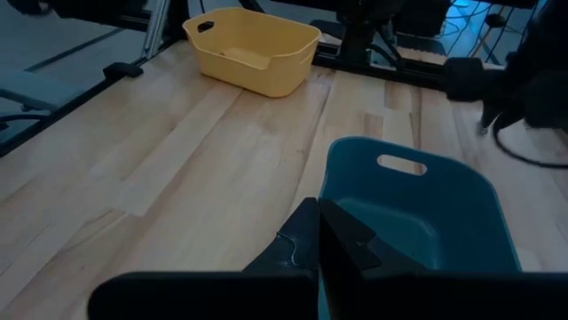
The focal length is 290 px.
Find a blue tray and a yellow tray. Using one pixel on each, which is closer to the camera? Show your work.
Blue tray: pixel (432, 213), depth ~ 29.4 cm
Yellow tray: pixel (255, 49), depth ~ 54.5 cm
Depths: 29.4 < 54.5
Answer: blue tray
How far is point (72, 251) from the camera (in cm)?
25.3
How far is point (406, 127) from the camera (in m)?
0.43
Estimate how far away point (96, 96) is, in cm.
42.8
